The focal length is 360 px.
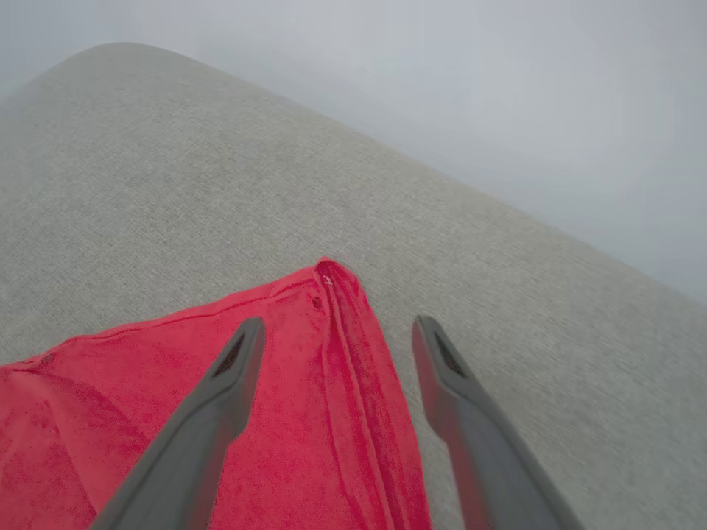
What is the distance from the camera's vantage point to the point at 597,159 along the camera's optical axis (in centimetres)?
37.5

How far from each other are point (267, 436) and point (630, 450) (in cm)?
20.7

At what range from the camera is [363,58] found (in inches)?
17.47

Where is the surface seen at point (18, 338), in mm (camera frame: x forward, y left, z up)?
(241, 243, -52)

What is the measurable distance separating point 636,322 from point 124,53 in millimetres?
614

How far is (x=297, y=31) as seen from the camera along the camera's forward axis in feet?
1.536

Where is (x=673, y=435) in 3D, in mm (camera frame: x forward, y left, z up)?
(208, -185, -99)

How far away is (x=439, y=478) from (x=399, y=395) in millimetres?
48

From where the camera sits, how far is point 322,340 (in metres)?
0.231

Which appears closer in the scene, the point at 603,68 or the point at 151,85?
the point at 603,68

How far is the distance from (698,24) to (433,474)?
0.353 meters

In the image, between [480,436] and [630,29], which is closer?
[480,436]

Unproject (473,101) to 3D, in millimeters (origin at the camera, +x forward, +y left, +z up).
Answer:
(406, -127, 172)

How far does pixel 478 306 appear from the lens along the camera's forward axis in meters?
0.250

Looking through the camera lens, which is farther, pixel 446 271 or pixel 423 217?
pixel 423 217

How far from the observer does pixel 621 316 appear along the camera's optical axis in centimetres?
25.2

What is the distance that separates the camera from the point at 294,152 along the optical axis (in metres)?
0.338

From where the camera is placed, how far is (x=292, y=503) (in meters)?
0.185

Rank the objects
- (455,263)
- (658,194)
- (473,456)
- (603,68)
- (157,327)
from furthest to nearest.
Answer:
(658,194) → (603,68) → (455,263) → (157,327) → (473,456)

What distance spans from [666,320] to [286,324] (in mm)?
259

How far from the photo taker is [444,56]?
39.0 centimetres

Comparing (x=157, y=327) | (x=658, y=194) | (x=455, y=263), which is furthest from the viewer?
(x=658, y=194)

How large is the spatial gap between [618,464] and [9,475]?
34.8cm
